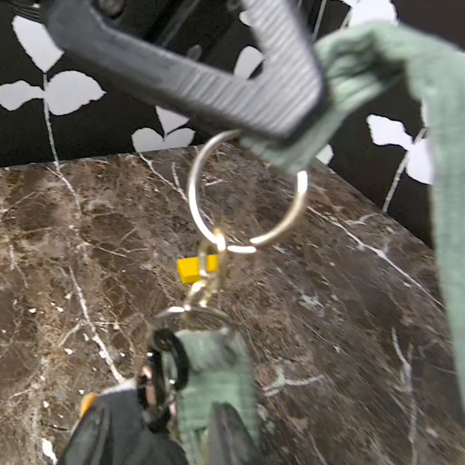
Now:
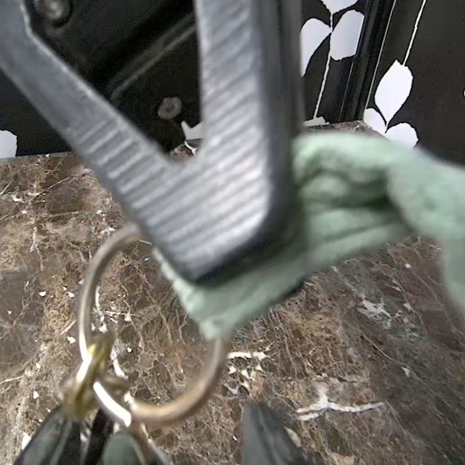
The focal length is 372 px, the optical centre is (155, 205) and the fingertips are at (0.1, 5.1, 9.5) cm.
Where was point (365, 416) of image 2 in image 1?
[312, 386]
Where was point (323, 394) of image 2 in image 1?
[280, 373]
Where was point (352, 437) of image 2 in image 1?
[304, 404]
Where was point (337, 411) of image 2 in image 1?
[292, 385]
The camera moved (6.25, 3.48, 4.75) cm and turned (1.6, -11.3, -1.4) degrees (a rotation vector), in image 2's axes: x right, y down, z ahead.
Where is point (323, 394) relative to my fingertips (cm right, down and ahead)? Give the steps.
Same point in image 1: (280, 373)
Lens distortion: small
Without the rotation = (280, 373) rotated by (-1.6, 11.3, 1.4) degrees = (366, 406)
Disparity in x = 366 - 323 = 43 px
Pixels from centre = 366 - 155 = 211 px
Depth = (focal length · move right - pixels from centre · move ahead) / disparity = (372 · 6.25 - 211 · 4.75) / 43 = (2325 - 1002.25) / 43 = 1322.75 / 43 = 30.8 cm
Right of the camera ≈ 13.9 cm
Down from the camera ≈ 14.5 cm
From the fingertips = (right, down, depth) - fingertips = (13.9, 14.5, 30.8) - (0.1, 5.1, 9.5) = (13.8, 9.4, 21.3) cm
Would closing now pinch that exact spot? no
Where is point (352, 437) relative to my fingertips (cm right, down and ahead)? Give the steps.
Same point in image 1: (304, 404)
Lens distortion: small
Without the rotation = (304, 404) rotated by (-1.6, 11.3, 1.4) degrees = (395, 445)
Disparity in x = 395 - 352 = 43 px
Pixels from centre = 395 - 155 = 240 px
Depth = (focal length · move right - pixels from centre · move ahead) / disparity = (372 · 6.25 - 240 · 4.75) / 43 = (2325 - 1140) / 43 = 1185 / 43 = 27.6 cm
Right of the camera ≈ 14.7 cm
Down from the camera ≈ 16.0 cm
From the fingertips = (right, down, depth) - fingertips = (14.7, 16.0, 27.6) - (0.1, 5.1, 9.5) = (14.6, 10.9, 18.1) cm
Would closing now pinch that exact spot? no
